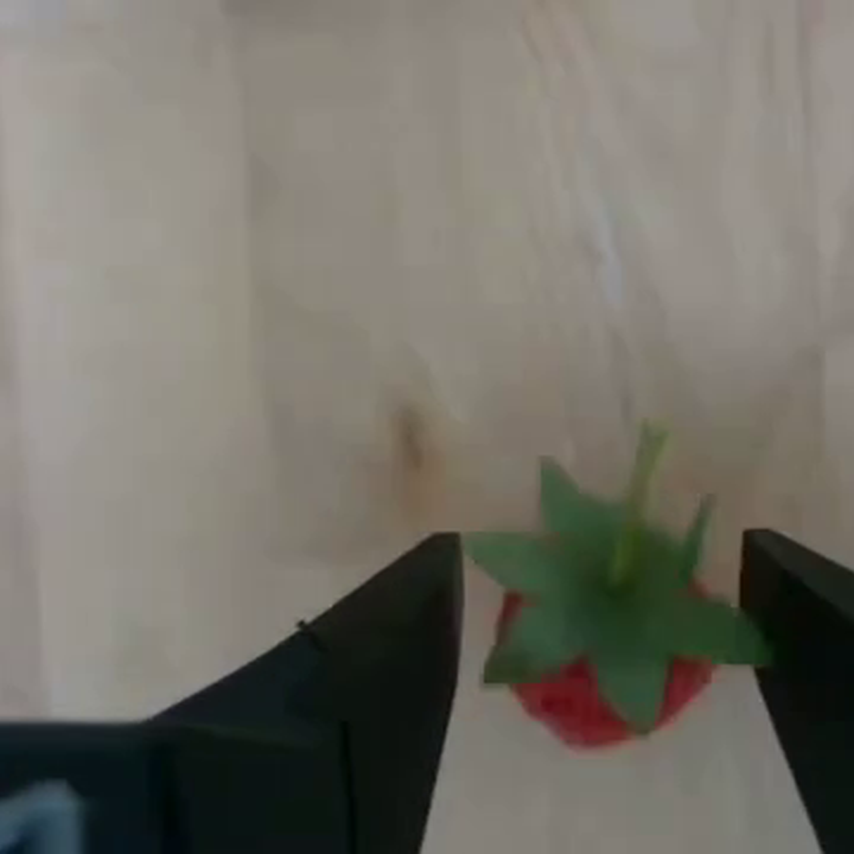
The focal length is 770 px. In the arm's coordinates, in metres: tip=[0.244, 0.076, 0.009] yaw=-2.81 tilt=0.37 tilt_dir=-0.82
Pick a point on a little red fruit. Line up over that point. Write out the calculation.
Little red fruit: at (598, 646)
Spot straight below the gripper: (602, 558)
Gap right in the picture ≈ 0.000 m
Gap up in the picture ≈ -0.009 m
Picture right, in the arm's axes = (cos(yaw), sin(yaw)) = (cos(-2.81), sin(-2.81)) = (-0.946, -0.326)
Picture up, in the arm's axes = (-sin(yaw), cos(yaw)) = (0.326, -0.946)
Move = gap right * picture right + gap up * picture up = 0.000 * (-0.946, -0.326) + (-0.009) * (0.326, -0.946) = (-0.003, 0.009) m
New position = tip + move = (0.244, 0.076) + (-0.003, 0.009) = (0.241, 0.085) m
Distance to move = sqrt((-0.003)^2 + 0.009^2) = 0.009 m
Lined up to begin with (within 0.02 m)? 0.009 < 0.02, so yes
